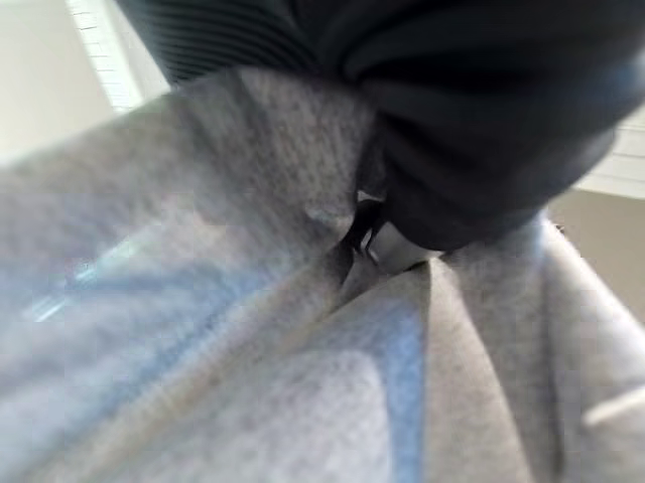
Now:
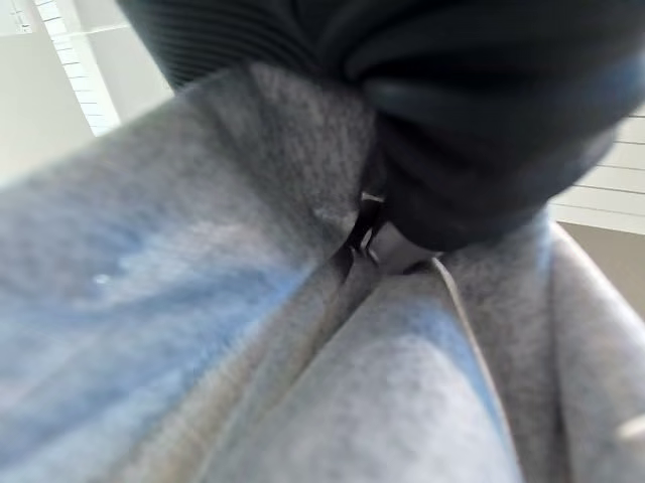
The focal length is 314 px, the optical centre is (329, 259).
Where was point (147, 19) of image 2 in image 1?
on the gripper
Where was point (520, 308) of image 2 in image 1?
moved
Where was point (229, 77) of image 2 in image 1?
moved
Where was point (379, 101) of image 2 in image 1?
on the gripper
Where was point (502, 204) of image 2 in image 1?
on the gripper
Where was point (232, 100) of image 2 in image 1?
moved
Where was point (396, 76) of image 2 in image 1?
on the gripper
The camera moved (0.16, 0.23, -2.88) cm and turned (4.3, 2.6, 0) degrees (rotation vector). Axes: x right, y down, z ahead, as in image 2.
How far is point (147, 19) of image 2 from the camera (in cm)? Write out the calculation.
Same point in image 1: it moves with the camera, so can't triangulate
Estimated depth ~ 6.4 cm
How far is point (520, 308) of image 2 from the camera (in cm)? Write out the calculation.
Same point in image 1: it moved, so can't triangulate
Estimated depth ~ 7.3 cm
